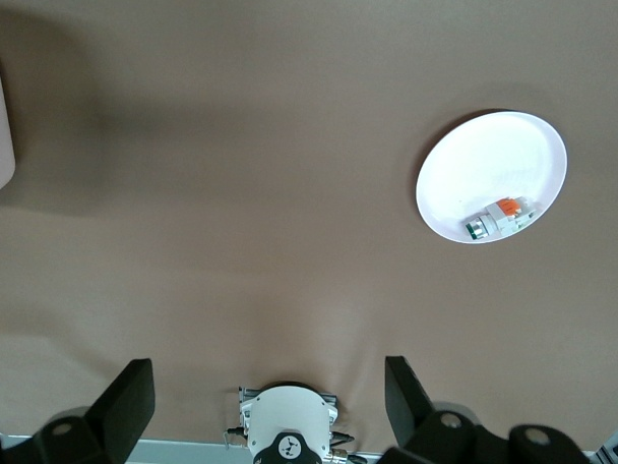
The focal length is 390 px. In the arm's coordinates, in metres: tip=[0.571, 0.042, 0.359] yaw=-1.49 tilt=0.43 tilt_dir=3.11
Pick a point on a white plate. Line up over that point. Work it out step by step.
White plate: at (503, 154)
Going straight down, the gripper lands at: (297, 116)
Error right in the image ≈ 0.258 m
Error up in the image ≈ -0.046 m
Image right, in the arm's axes = (cos(yaw), sin(yaw)) = (cos(-1.49), sin(-1.49)) = (0.081, -0.997)
Image up, in the arm's axes = (-sin(yaw), cos(yaw)) = (0.997, 0.081)
Move = error right × image right + error up × image up = 0.258 × (0.081, -0.997) + (-0.046) × (0.997, 0.081) = (-0.025, -0.261) m
Goal = tip + move = (0.571, 0.042) + (-0.025, -0.261) = (0.546, -0.219) m
Length of the move = √((-0.025)² + (-0.261)²) = 0.262 m
Already lined up (within 0.02 m)? 0.262 ≥ 0.02, so no
